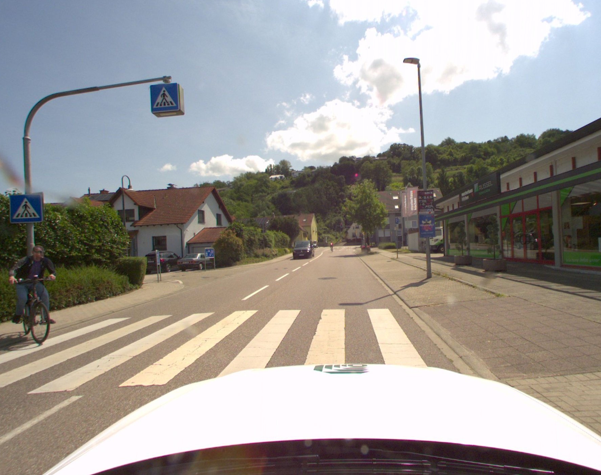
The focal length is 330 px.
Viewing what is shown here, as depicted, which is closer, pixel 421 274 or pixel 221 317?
pixel 221 317

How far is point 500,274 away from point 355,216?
2586 cm

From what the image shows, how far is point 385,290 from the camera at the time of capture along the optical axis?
32.5 ft

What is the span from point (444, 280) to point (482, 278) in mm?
1214

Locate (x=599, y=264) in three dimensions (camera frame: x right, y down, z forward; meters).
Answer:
(9.55, 0.86, 9.43)

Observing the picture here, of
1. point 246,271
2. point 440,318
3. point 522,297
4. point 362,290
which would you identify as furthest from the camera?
point 246,271

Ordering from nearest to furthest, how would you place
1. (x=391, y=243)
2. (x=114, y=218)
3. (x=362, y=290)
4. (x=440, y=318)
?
(x=440, y=318), (x=362, y=290), (x=114, y=218), (x=391, y=243)

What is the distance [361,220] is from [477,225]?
1400 cm

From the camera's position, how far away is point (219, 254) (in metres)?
26.6

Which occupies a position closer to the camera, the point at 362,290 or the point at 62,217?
the point at 362,290

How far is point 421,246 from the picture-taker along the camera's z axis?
33643 millimetres

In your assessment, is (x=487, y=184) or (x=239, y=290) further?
(x=487, y=184)

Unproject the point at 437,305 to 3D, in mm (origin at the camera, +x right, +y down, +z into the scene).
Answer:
(3136, 1522, 7091)

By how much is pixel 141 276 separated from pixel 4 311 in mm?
5886

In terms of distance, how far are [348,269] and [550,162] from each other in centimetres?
1045

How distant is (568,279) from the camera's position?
28.7 feet

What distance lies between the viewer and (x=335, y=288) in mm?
10647

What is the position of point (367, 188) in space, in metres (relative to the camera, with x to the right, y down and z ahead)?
(7.72, -5.47, 36.39)

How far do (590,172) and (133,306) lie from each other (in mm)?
12486

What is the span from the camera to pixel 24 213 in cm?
952

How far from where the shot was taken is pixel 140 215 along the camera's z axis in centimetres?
3271

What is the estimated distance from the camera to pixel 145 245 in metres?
32.2

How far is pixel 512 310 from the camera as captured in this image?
577 cm
